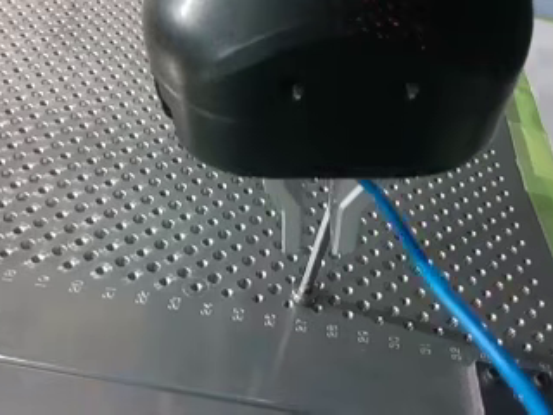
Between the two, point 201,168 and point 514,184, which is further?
point 514,184

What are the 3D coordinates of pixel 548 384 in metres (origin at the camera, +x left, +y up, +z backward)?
(-0.166, -0.108, -0.318)

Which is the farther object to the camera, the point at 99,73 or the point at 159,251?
the point at 99,73

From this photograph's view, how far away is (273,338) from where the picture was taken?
0.316 metres

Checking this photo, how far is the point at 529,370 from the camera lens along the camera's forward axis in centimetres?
32.6

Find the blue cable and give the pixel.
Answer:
[439,293]

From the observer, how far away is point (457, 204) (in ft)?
1.440

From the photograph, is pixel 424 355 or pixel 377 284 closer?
pixel 424 355

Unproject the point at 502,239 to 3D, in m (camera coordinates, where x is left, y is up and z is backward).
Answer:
(-0.179, -0.025, -0.416)

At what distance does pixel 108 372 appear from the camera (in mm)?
283

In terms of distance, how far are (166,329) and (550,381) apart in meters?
0.237

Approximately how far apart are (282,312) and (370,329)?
57 mm

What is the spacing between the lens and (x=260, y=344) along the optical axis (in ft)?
1.020

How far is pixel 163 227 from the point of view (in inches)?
14.40

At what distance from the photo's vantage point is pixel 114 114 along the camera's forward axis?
17.61 inches

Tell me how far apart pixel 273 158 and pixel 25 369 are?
247 millimetres

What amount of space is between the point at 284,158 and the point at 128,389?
0.231 m

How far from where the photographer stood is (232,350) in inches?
12.02
